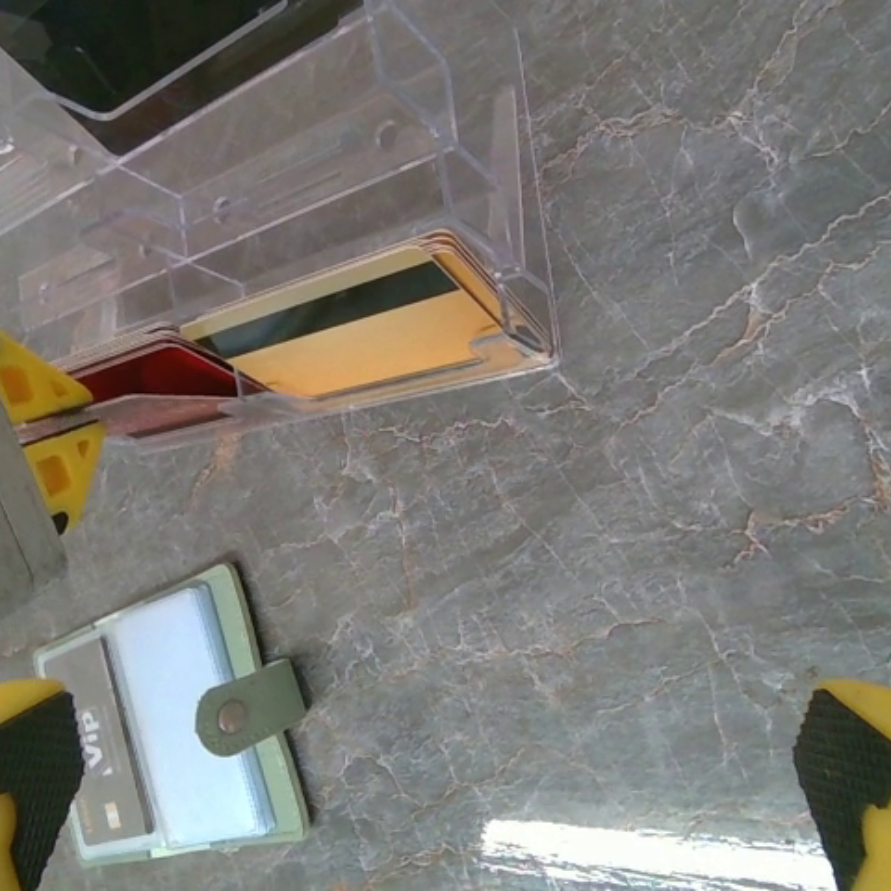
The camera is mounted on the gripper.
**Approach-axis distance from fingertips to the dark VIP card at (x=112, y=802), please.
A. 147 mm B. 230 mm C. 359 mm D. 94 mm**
A.

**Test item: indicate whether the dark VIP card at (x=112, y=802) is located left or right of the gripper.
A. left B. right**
A.

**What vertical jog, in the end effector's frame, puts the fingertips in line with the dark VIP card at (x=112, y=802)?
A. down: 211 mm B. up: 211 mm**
A.

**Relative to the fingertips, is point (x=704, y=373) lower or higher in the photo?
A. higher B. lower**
A.

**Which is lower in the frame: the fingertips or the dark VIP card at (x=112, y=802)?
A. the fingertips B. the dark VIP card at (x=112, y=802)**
B.

